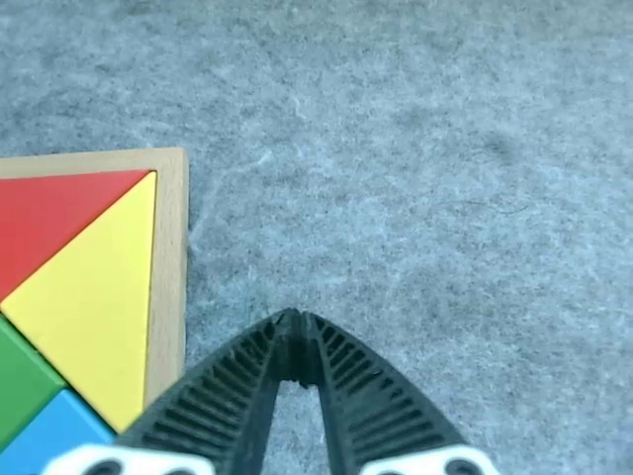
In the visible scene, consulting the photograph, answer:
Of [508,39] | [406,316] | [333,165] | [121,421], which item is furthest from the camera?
[508,39]

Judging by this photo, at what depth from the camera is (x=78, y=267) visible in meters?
0.151

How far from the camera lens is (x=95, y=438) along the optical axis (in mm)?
133

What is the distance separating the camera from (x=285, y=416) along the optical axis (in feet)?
0.473

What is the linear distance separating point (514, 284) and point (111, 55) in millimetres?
192

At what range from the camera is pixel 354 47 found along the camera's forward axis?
7.97 inches

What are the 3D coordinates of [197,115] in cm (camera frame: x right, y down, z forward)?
(-5.4, -5.1, 18.6)

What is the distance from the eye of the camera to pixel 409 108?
19.1 cm

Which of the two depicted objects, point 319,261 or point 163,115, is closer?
point 319,261

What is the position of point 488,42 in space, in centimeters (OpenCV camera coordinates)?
(7.4, -9.0, 20.6)

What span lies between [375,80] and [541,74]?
0.075m

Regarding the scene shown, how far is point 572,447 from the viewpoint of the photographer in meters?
0.143

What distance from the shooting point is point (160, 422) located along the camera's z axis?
0.081 meters

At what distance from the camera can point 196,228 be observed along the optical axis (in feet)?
0.544

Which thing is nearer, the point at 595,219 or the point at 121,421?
the point at 121,421

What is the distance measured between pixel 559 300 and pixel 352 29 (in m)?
0.146

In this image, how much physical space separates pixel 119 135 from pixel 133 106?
0.048 ft

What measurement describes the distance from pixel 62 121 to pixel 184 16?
73mm

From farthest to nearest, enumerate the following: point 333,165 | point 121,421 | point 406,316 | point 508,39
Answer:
point 508,39, point 333,165, point 406,316, point 121,421

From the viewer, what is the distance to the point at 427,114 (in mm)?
190

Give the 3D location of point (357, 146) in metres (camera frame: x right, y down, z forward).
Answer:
(0.012, -0.037, 0.182)

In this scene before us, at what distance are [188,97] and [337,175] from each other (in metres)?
0.073

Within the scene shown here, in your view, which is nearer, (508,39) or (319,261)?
(319,261)
